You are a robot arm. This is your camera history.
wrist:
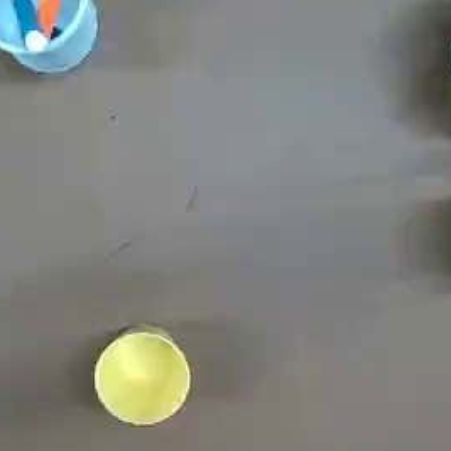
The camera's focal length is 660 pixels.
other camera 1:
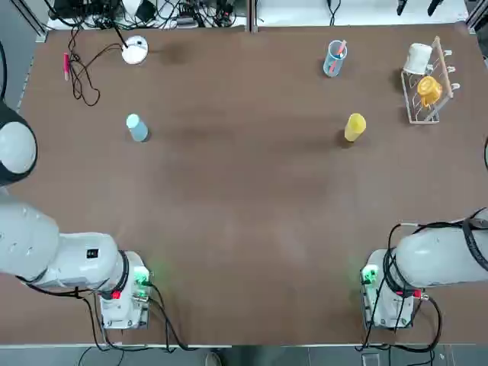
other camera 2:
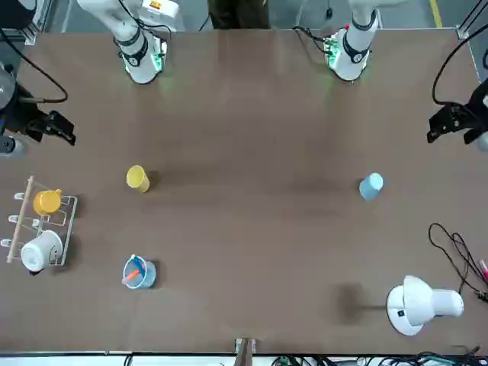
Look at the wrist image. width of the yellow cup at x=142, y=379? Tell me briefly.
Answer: Somewhere near 7.9 cm.
